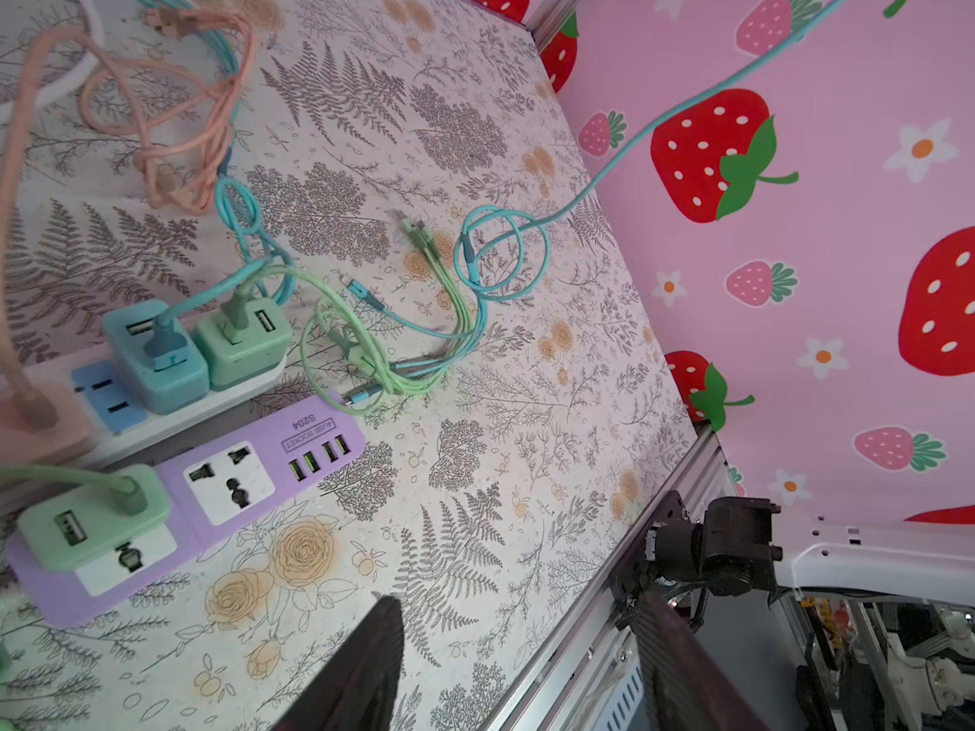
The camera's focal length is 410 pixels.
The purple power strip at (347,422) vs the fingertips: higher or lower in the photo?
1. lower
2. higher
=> 2. higher
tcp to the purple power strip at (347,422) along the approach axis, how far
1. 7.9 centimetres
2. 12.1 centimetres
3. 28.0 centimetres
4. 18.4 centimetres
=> 4. 18.4 centimetres
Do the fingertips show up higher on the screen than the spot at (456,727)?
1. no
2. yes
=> 2. yes
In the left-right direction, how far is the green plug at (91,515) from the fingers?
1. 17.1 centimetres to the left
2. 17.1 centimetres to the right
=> 1. 17.1 centimetres to the left
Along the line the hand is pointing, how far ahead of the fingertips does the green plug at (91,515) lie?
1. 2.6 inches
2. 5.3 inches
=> 1. 2.6 inches
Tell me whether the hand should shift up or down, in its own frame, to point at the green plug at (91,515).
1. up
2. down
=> 2. down
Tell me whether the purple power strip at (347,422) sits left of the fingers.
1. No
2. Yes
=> 2. Yes
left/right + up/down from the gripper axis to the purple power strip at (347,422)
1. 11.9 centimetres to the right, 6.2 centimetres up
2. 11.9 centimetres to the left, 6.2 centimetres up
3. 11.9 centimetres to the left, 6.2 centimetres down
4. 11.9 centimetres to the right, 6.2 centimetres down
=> 3. 11.9 centimetres to the left, 6.2 centimetres down
